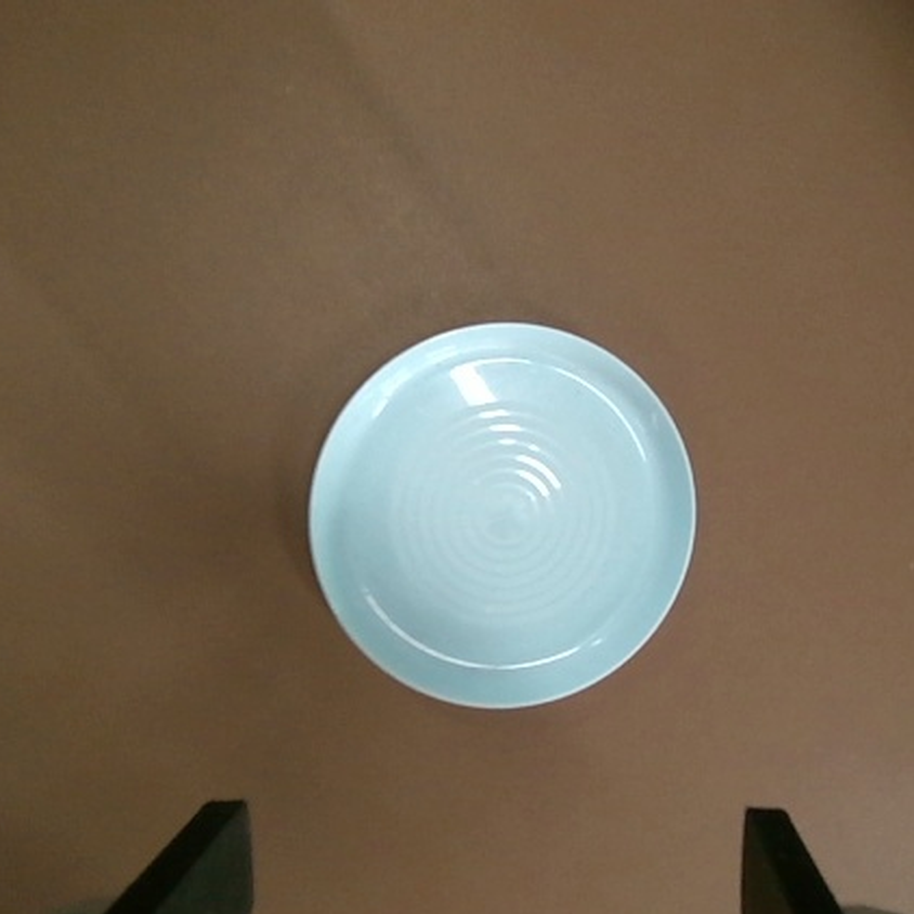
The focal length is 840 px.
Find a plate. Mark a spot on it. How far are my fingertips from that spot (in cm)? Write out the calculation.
Where the fingertips would meet: at (504, 828), depth ≈ 16.4 cm
Plate: at (503, 488), depth ≈ 40.7 cm
Ahead = object depth − fingertip depth = 40.7 − 16.4 = 24.3 cm
Right of the fingertips ≈ -1.7 cm
Down from the fingertips ≈ -7.7 cm
Distance = √(ahead² + right² + down²) = √(24.3² + (-1.7)² + (-7.7)²) = 25.5 cm
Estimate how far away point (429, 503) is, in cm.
40.2
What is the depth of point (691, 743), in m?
0.454
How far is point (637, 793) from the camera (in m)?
0.452
